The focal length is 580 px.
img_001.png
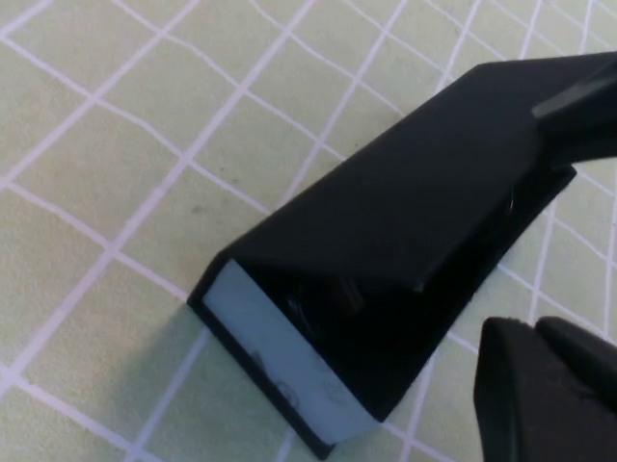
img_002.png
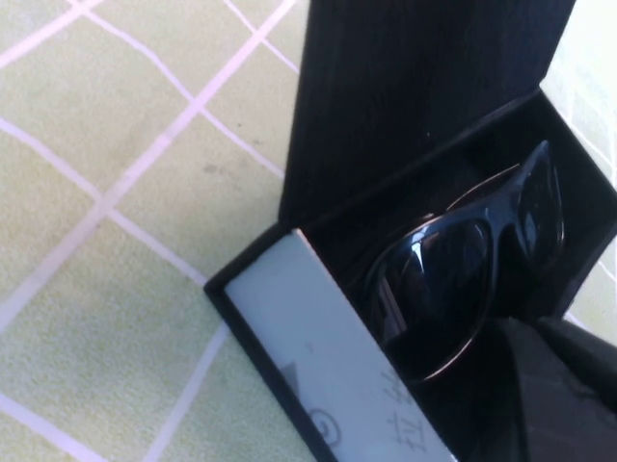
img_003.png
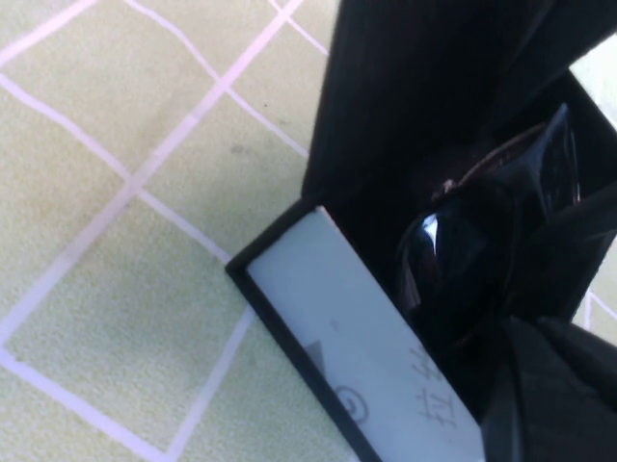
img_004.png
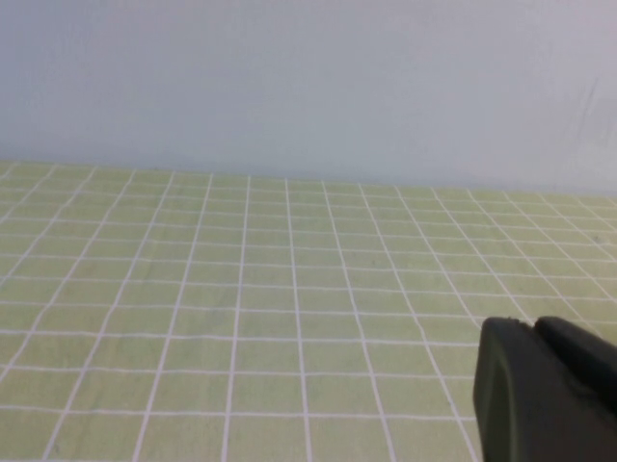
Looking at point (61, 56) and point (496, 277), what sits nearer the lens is point (496, 277).
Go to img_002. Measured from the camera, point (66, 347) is 4.6 inches away.
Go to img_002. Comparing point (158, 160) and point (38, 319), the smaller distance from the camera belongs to point (38, 319).
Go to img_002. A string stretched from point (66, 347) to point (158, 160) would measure 2.2 inches.
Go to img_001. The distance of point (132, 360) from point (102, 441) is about 0.9 inches.
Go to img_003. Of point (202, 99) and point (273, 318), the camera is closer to point (273, 318).
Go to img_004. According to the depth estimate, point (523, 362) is 3.3 inches from the camera.
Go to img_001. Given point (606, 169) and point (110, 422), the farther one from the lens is point (606, 169).
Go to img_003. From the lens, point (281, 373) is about 5.4 inches away.
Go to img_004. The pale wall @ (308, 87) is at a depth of 29.7 inches.
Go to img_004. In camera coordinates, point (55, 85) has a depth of 29.1 inches.
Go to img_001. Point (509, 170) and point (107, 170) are 5.1 inches apart.
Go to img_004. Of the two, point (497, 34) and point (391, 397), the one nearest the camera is point (391, 397).
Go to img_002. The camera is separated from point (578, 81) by 15.7 inches.
